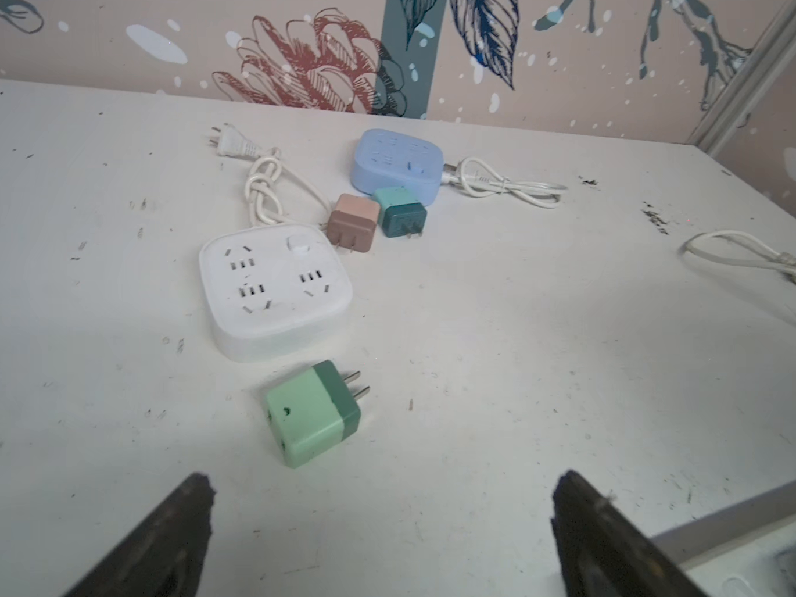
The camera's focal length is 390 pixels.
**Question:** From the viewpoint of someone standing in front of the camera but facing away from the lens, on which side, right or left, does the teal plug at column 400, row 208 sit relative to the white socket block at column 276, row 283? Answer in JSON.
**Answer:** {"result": "right"}

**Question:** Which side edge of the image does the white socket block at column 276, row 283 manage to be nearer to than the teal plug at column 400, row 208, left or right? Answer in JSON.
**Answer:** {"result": "left"}

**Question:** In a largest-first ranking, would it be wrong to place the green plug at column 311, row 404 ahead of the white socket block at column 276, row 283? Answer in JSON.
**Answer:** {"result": "yes"}

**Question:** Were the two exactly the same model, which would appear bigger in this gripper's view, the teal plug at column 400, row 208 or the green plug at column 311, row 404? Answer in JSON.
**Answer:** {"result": "the green plug"}

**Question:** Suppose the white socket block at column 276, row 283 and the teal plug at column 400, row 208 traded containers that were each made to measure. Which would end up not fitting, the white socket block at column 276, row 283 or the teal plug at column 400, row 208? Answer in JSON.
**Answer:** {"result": "the white socket block"}

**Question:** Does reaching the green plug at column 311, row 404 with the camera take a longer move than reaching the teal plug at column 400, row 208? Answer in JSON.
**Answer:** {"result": "no"}

